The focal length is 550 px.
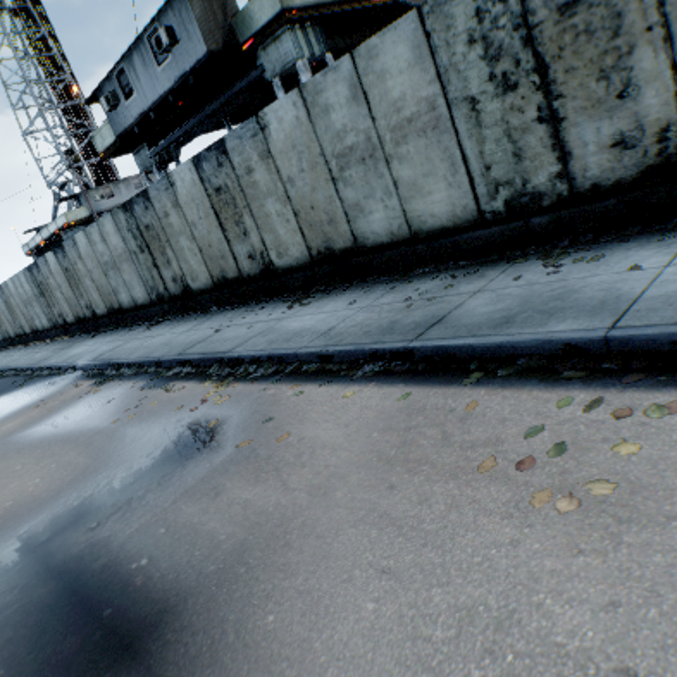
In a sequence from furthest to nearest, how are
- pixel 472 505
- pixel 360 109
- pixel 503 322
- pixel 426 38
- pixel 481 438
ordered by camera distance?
1. pixel 360 109
2. pixel 426 38
3. pixel 503 322
4. pixel 481 438
5. pixel 472 505

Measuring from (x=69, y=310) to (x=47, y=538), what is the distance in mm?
18560

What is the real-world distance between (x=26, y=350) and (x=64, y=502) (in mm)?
22297

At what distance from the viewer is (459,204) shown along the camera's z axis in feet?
27.0

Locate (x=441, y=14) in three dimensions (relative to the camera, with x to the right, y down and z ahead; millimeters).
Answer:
(1258, -4076, 7229)

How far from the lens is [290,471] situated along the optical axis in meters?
4.59

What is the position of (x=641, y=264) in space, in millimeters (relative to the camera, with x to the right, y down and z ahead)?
(2878, -710, 5753)

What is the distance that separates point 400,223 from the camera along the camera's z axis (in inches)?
356

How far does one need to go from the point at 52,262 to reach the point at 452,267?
17.4 m

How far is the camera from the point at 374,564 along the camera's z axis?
125 inches

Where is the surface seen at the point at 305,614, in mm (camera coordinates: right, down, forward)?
(-187, 1496, 2970)

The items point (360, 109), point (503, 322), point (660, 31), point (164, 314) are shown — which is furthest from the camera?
point (164, 314)

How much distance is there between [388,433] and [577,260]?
3295 millimetres

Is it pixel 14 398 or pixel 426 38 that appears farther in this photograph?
pixel 14 398

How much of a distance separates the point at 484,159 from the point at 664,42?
2.20m

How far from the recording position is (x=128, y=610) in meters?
3.48

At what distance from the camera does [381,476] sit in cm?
404

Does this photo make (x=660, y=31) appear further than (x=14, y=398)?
No

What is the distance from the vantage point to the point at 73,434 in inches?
319

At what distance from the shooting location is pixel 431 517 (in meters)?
3.42

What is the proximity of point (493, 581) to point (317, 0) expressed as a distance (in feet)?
53.7

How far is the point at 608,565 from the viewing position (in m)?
2.69

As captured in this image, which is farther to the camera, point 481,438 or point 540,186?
point 540,186
